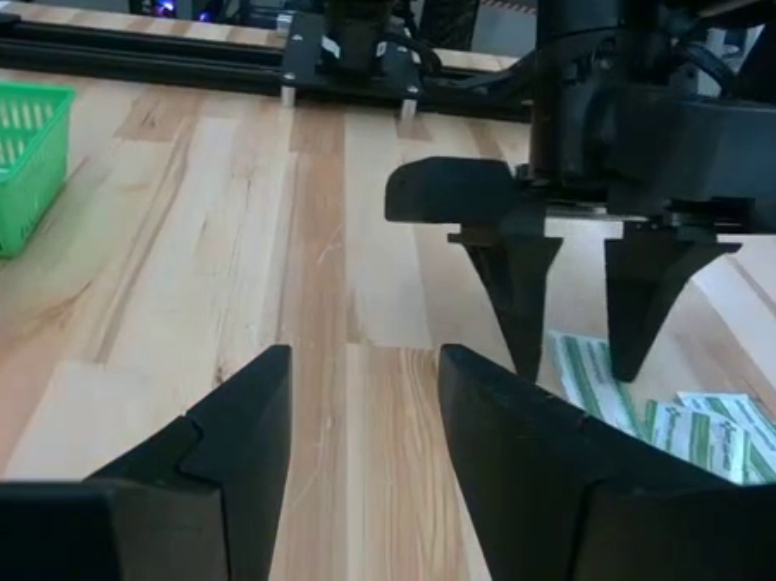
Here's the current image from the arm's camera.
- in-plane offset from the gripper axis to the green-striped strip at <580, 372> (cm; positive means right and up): [+12.1, -8.5]
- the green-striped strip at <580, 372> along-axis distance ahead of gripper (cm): 15.1
